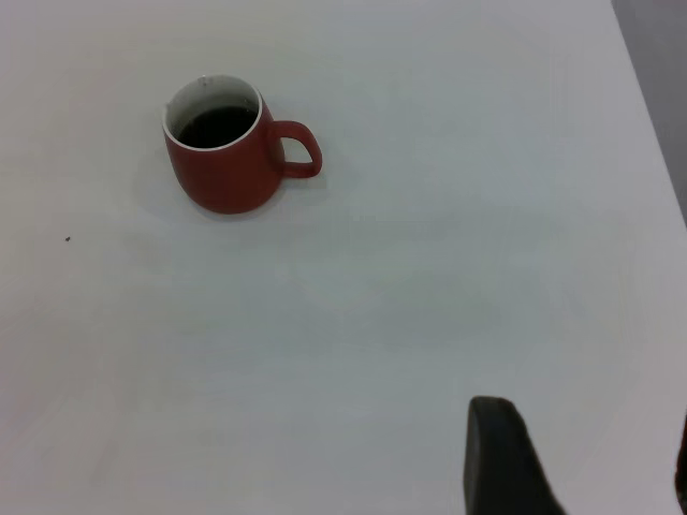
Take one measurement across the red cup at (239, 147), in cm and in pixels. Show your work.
Actual size ≈ 11.4 cm
Edges: (202, 77), (267, 198)
Apparent size = √((267 - 202)² + (198 - 77)²) = 137 px
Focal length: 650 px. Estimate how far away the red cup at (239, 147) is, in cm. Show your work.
Distance from the camera = focal length · actual size / apparent size = 650 · 11.4 / 137 = 54.1 cm
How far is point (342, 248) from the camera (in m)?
0.55
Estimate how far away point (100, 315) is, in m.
0.53
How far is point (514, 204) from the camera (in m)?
0.56
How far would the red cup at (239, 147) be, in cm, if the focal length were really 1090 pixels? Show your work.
Distance from the camera = focal length · actual size / apparent size = 1090 · 11.4 / 137 = 90.7 cm
